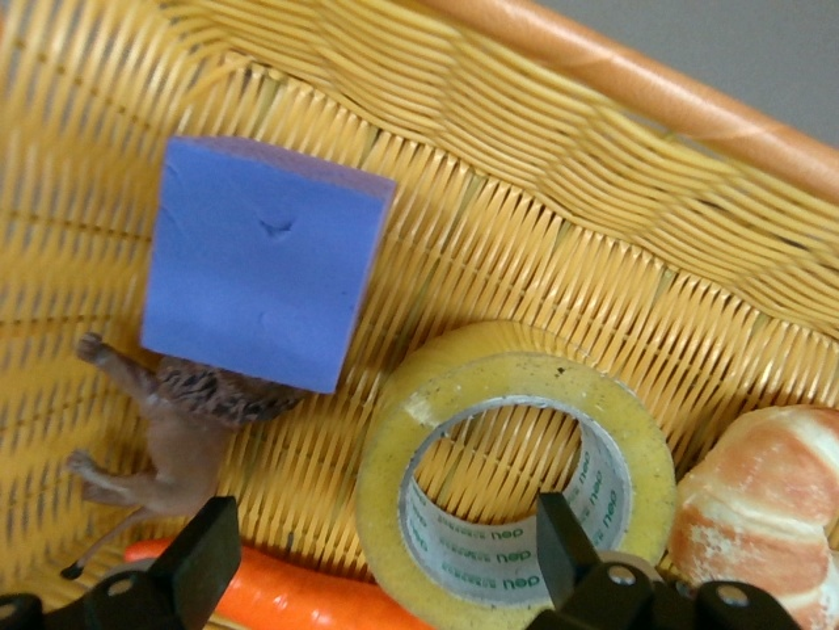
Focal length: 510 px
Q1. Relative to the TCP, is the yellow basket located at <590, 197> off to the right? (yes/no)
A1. Yes

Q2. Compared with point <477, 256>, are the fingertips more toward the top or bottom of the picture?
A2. The fingertips are closer to the bottom edge than point <477, 256>.

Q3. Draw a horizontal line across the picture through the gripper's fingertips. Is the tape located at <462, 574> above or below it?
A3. In the picture, the tape located at <462, 574> is below the gripper's fingertips.

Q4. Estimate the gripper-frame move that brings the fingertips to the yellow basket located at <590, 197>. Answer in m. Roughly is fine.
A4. It's 0.07 m to the right, 0.10 m up and 0.02 m forward in the gripper's frame.

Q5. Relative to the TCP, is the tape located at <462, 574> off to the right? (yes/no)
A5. Yes

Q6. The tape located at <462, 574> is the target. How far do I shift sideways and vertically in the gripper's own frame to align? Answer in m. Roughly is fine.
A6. To line the gripper up with the tape located at <462, 574> in its own frame, it should move 0.03 m to the right and 0.04 m down.

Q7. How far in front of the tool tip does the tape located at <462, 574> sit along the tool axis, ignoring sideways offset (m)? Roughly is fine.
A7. Looks like 0.03 m.

